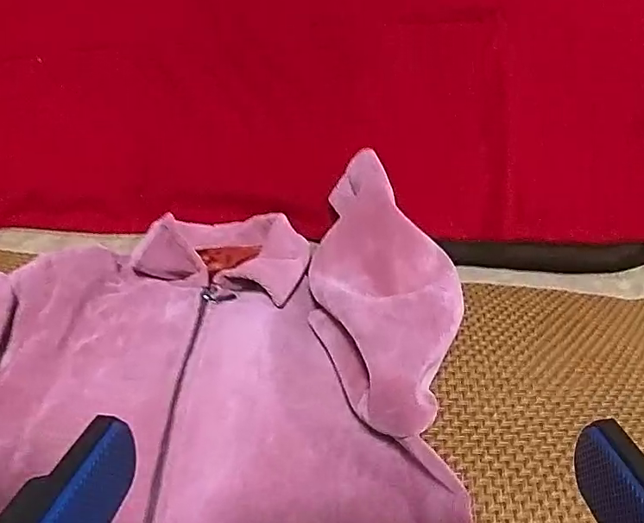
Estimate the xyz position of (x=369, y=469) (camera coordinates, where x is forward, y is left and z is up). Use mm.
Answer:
(324, -29, -135)

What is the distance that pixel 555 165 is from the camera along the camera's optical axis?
0.56 meters

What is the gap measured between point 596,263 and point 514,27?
0.987ft

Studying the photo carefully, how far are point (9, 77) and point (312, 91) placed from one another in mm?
418

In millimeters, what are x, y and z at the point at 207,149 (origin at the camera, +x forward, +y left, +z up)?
(598, 133, 129)

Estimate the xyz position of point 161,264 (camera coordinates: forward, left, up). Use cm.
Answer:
(47.7, 14.8, -0.3)

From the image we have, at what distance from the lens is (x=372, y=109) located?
0.58 meters

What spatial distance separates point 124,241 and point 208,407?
0.29 meters

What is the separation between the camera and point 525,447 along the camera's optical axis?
351 millimetres

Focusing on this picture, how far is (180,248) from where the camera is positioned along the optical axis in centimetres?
47.3

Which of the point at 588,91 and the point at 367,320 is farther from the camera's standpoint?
the point at 588,91

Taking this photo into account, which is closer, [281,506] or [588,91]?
[281,506]

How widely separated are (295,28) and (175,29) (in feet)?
0.49

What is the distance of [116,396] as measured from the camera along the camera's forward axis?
1.205 ft

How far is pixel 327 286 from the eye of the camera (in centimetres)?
43.5

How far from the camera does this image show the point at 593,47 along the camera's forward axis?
1.877ft

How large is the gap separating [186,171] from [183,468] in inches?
14.62

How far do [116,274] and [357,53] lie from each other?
0.36 m

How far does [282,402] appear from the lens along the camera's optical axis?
1.211ft

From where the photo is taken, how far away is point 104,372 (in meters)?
0.39

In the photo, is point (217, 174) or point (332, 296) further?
point (217, 174)

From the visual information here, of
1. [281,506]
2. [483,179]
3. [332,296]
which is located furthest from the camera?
[483,179]

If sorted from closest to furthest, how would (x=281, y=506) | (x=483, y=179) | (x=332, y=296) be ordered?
(x=281, y=506)
(x=332, y=296)
(x=483, y=179)
